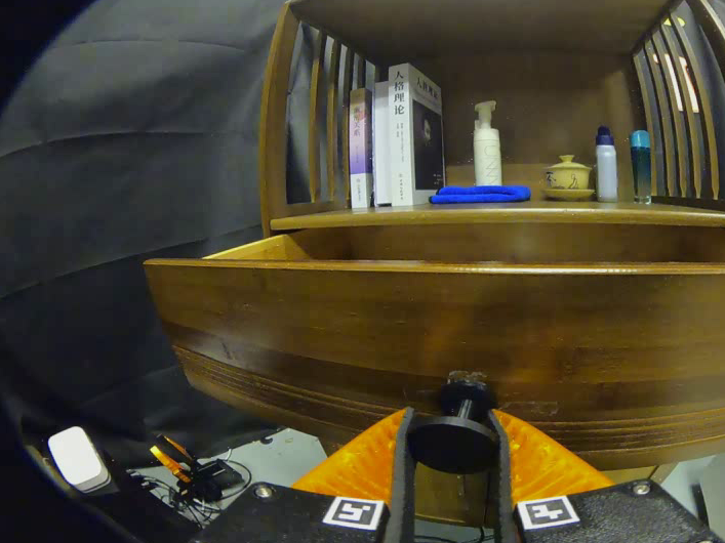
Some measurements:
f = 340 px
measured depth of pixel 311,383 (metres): 0.190
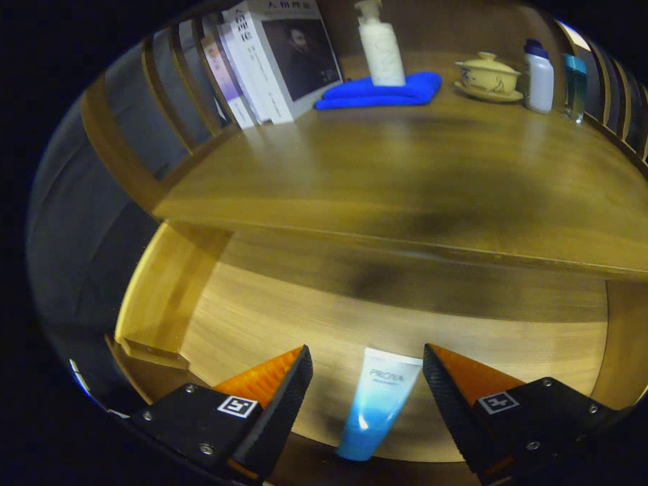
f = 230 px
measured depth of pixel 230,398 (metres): 0.068
